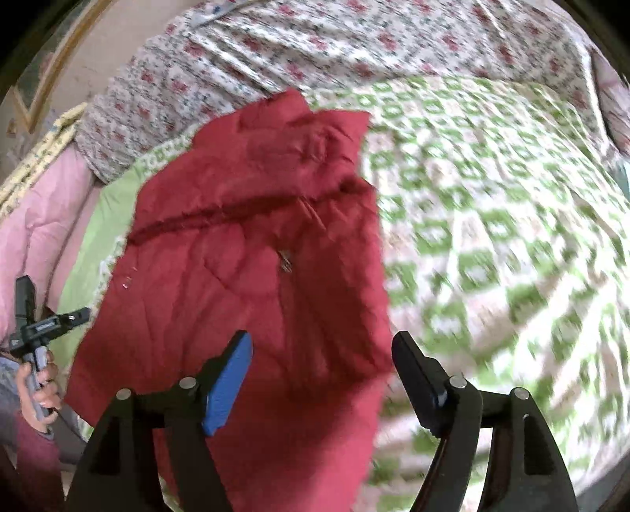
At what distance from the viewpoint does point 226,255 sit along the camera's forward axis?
273mm

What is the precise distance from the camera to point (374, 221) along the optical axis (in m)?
0.21

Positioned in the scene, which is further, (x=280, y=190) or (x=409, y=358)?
(x=280, y=190)

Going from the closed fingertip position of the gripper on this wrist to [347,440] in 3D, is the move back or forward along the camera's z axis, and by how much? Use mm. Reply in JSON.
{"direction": "back", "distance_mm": 27}

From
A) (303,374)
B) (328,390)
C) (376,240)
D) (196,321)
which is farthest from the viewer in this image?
(196,321)

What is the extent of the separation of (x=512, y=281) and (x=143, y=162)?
86.7 cm

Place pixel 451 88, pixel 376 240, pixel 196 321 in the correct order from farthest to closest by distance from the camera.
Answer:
pixel 451 88, pixel 196 321, pixel 376 240

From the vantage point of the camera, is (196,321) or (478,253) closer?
(478,253)

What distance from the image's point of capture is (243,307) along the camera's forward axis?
22.0cm

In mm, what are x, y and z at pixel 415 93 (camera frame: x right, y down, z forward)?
(189, -349, 357)

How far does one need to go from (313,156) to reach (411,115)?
0.23m

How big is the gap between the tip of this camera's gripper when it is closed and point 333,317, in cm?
4.0

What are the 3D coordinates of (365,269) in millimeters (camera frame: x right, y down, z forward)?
(34, 0, 175)

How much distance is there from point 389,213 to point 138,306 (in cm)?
36.4

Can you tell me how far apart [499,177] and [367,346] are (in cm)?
27.4

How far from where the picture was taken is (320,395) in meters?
0.13

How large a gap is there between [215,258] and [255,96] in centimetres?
41.4

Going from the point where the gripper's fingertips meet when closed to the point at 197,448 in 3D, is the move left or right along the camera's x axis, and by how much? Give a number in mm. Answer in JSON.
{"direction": "left", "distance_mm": 33}

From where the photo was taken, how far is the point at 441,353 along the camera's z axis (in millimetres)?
159

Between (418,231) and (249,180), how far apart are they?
208mm

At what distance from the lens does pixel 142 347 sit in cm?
24.7

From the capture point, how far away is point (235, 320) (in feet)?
0.70

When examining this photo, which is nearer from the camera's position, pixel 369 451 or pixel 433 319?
pixel 369 451

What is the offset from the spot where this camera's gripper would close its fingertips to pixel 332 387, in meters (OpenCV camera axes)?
(0.007, 0.034, 0.004)

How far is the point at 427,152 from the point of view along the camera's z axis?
283 millimetres

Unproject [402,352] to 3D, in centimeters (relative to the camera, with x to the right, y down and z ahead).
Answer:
(3.6, 3.6, 9.7)

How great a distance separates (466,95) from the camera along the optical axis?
0.32m
